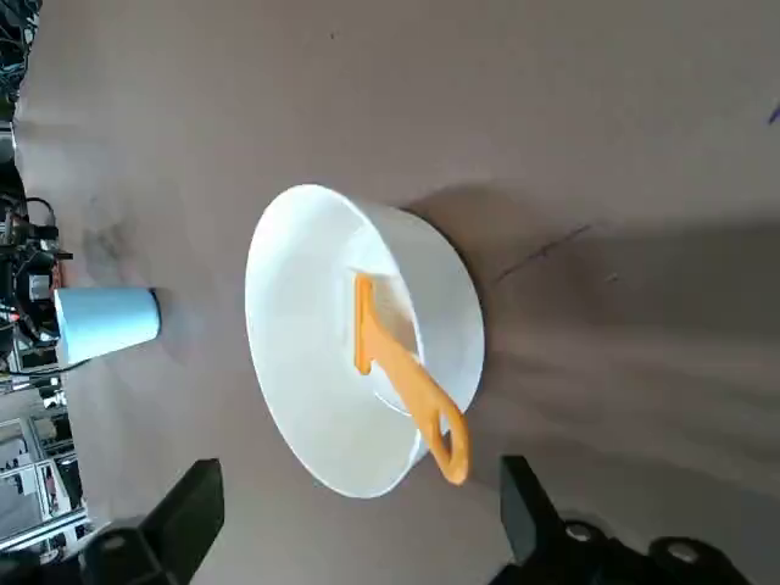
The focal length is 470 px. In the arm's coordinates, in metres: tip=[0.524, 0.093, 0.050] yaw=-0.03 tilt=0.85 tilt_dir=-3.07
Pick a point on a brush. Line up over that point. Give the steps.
Brush: at (402, 372)
Where the gripper would land: (466, 413)
Offset right in the picture ≈ 0.013 m (as if seen from straight overhead; perspective puts the point's pixel left of the landing spot)
Offset up in the picture ≈ 0.032 m
Picture right, in the arm's axes = (cos(yaw), sin(yaw)) = (cos(-0.03), sin(-0.03)) = (1.000, -0.030)
Picture up, in the arm's axes = (-sin(yaw), cos(yaw)) = (0.030, 1.000)
Move = offset right · picture right + offset up · picture up = 0.013 · (1.000, -0.030) + 0.032 · (0.030, 1.000) = (0.014, 0.032) m
Goal = tip + move = (0.524, 0.093) + (0.014, 0.032) = (0.538, 0.125) m
Distance to move = √(0.014² + 0.032²) = 0.035 m
Lined up to begin with (within 0.02 m)? 0.035 ≥ 0.02, so no
